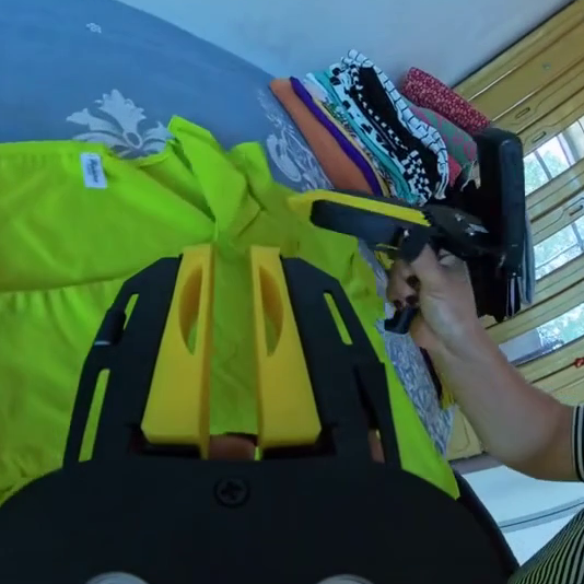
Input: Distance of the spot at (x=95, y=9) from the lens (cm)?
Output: Roughly 34.4cm.
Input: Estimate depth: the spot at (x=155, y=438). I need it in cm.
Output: Close to 6.1cm.
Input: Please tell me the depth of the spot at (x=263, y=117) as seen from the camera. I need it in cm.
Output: The camera is 64.9cm from the spot at (x=263, y=117).
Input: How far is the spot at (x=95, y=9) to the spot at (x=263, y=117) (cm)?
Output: Around 44.8cm.
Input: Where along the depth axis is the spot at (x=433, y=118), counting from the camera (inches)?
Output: 42.8in.
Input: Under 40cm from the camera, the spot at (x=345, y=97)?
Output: No.
